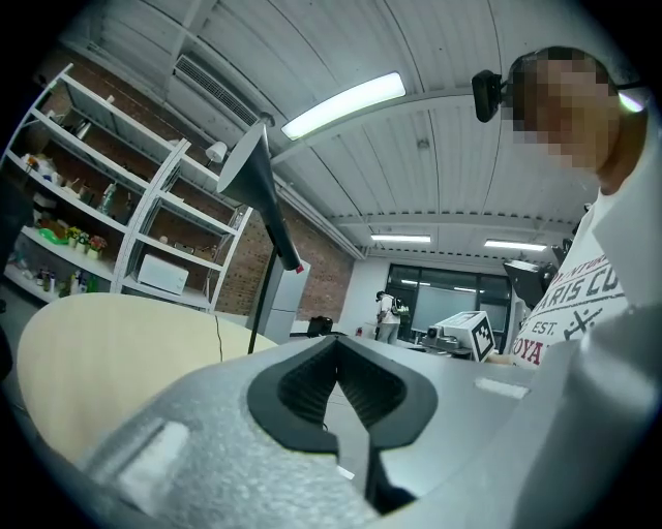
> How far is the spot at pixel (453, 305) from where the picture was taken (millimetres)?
approx. 3368 millimetres
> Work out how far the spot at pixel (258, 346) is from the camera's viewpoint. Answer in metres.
approx. 0.683 metres
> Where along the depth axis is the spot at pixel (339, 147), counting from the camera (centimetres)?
approx. 173.6 centimetres
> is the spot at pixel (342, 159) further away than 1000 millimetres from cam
yes
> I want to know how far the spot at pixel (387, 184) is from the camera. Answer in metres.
approx. 2.122 metres
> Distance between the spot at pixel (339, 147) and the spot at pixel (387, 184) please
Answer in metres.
approx. 0.884 metres
